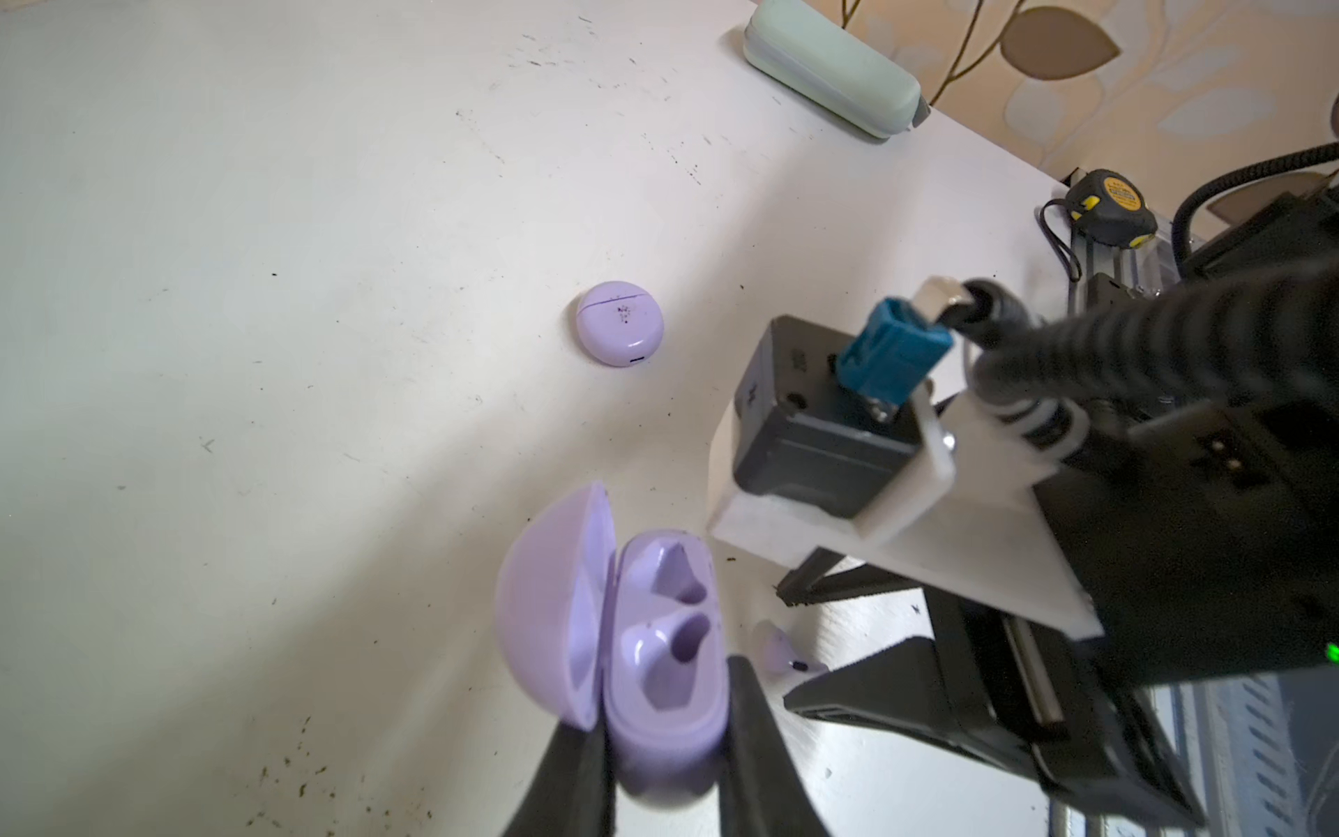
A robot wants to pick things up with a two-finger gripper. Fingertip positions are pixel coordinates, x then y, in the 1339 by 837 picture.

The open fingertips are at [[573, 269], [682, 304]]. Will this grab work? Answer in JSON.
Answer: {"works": false, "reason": "slips"}

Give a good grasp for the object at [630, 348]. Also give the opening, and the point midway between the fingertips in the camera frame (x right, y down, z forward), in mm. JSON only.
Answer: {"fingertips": [[559, 316], [677, 347]], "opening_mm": 70, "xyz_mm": [-29, -45, 271]}

